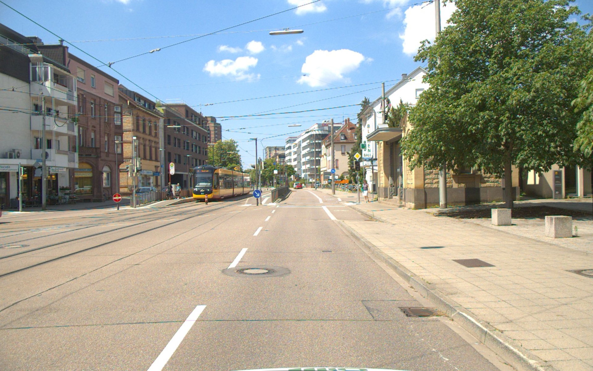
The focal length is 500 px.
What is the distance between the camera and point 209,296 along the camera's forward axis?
23.7ft

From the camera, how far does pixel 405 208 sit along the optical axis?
27373 millimetres

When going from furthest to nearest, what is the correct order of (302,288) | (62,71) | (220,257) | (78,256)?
(62,71)
(78,256)
(220,257)
(302,288)

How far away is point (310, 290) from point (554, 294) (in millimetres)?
3278

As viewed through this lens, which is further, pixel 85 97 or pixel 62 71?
pixel 85 97

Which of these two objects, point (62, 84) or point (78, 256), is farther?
point (62, 84)

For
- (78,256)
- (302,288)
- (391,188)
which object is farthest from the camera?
(391,188)

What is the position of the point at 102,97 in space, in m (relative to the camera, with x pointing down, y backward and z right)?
(-9.54, -58.93, -23.47)

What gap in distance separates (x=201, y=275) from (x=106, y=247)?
588 centimetres

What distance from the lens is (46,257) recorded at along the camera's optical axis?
11.7m

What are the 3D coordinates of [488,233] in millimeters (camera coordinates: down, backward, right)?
(1323, -13609, 5118)

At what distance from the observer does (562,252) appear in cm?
998

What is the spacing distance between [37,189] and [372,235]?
39.4 meters

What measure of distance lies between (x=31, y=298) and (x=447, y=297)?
580 centimetres

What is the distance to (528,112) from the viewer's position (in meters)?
17.9

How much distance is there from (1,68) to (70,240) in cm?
3007

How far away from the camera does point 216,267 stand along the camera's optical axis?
947 cm

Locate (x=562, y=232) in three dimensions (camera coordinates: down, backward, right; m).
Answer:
(1.18, -12.41, 6.51)

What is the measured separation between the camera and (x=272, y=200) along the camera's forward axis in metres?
40.6

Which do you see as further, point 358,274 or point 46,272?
point 46,272

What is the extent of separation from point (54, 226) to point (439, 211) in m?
17.3

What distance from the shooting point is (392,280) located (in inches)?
323

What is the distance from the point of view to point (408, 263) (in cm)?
924
